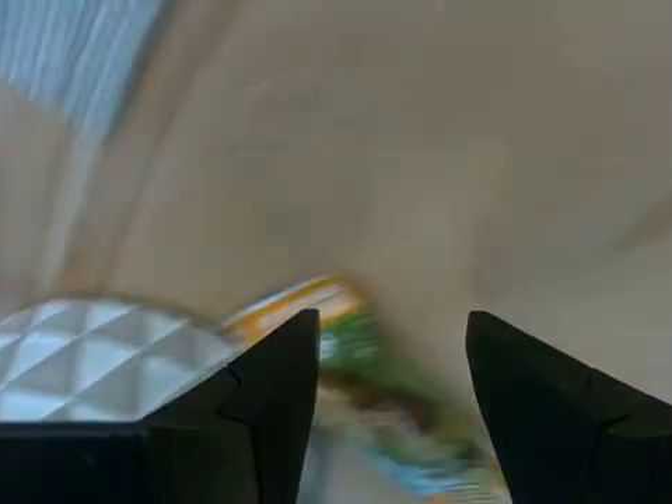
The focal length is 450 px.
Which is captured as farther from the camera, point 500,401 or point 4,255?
point 4,255

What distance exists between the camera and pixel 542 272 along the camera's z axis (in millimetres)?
115

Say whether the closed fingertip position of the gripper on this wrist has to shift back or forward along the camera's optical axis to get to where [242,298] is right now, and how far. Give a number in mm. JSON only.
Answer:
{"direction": "forward", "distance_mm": 24}

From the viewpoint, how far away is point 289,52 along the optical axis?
0.301 feet

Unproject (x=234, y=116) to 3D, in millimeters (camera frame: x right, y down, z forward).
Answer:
(-22, -30, 101)

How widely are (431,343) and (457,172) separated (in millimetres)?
56

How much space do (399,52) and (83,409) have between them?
0.351 ft

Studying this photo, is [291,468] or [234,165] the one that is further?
[234,165]

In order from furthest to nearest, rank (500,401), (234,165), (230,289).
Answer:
1. (230,289)
2. (234,165)
3. (500,401)

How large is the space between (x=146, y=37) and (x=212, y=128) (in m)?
0.02

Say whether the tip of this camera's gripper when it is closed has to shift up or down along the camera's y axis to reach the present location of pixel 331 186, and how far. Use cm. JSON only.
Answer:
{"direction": "up", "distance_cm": 3.5}

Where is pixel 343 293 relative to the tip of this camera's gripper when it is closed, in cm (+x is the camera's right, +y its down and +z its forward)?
(-1.3, -0.9, 1.6)

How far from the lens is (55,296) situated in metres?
0.14

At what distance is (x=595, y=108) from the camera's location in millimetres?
90

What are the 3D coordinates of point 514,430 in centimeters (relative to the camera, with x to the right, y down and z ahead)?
(3.2, 3.2, 8.0)

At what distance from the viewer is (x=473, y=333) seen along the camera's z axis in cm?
9.9

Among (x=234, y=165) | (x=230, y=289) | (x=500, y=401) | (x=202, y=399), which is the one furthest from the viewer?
(x=230, y=289)

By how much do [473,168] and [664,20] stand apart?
1.69 inches

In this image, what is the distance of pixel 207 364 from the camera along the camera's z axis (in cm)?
13.1

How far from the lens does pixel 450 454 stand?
16.6cm

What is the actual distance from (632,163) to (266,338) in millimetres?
86

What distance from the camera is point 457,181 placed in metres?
0.10

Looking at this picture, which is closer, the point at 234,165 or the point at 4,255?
the point at 234,165

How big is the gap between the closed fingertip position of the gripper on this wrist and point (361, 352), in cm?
2.7

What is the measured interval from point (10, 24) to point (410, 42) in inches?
3.21

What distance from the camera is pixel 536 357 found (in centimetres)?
7.8

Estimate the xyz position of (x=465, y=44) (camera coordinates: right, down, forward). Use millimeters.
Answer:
(25, -40, 86)
